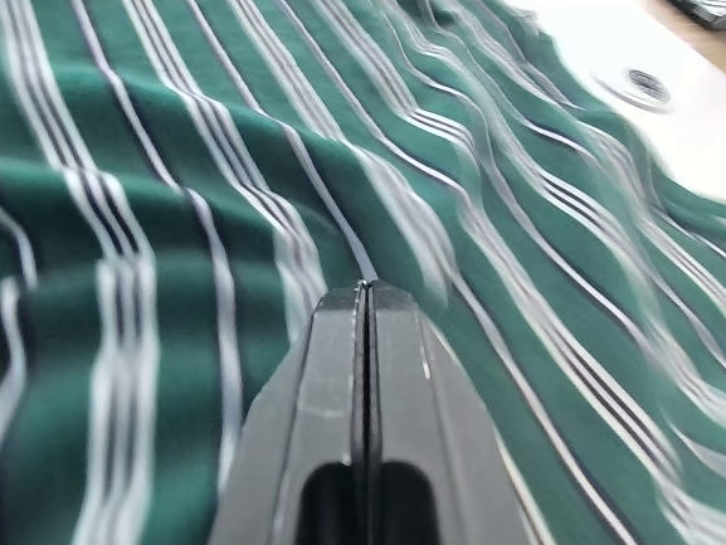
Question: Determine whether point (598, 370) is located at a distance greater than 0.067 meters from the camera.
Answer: yes

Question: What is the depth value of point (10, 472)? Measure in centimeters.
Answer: 7.8 centimeters

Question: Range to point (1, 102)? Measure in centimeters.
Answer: 11.5 centimeters

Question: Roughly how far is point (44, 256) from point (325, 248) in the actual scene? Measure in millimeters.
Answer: 74 millimeters

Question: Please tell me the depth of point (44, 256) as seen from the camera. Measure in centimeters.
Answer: 9.9 centimeters

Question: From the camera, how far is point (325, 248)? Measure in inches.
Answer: 4.5 inches

